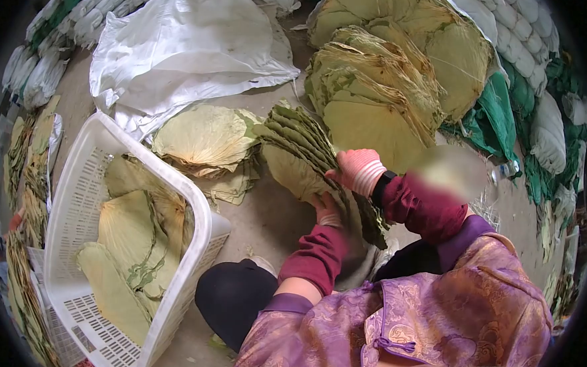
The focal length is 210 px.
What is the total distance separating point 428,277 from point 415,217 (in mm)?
108

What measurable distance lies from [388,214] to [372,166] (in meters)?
0.100

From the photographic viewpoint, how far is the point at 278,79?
2.649 feet

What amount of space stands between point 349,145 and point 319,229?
1.350ft

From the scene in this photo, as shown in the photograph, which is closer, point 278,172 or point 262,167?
point 278,172

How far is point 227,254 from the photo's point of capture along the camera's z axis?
677mm

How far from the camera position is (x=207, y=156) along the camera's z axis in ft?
2.162

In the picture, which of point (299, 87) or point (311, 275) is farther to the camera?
point (299, 87)

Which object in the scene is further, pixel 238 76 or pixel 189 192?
pixel 238 76

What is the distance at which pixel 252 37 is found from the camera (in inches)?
31.12

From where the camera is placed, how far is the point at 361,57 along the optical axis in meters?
0.582

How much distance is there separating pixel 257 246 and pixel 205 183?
0.295 m

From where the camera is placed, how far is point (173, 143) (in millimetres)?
690

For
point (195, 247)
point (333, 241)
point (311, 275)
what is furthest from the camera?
point (333, 241)

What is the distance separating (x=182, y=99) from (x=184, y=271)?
748 mm

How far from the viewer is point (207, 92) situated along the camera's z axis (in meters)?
0.789

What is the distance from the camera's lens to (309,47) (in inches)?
34.66

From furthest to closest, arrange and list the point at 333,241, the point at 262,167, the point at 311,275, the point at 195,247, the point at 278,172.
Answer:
the point at 262,167, the point at 278,172, the point at 333,241, the point at 311,275, the point at 195,247

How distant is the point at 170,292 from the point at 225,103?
2.499ft

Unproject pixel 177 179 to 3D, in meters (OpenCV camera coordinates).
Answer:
(-0.215, -0.007, 0.338)

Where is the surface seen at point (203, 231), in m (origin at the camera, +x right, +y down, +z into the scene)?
(-0.154, 0.082, 0.321)

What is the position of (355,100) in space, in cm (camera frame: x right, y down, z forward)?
(21.4, -28.2, 63.9)

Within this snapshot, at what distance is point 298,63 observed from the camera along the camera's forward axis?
84.0cm
